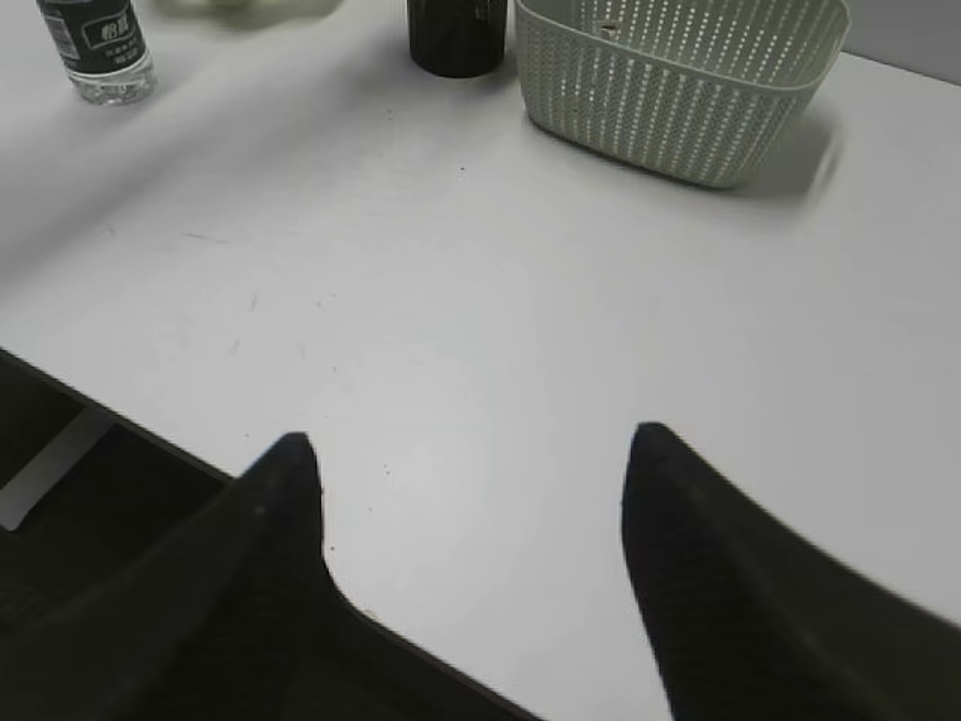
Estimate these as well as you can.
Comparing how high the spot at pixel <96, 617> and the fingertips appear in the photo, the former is lower.
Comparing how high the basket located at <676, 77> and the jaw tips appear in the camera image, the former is higher.
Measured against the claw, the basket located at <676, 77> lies right.
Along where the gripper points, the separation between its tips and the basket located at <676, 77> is 36.8 centimetres.
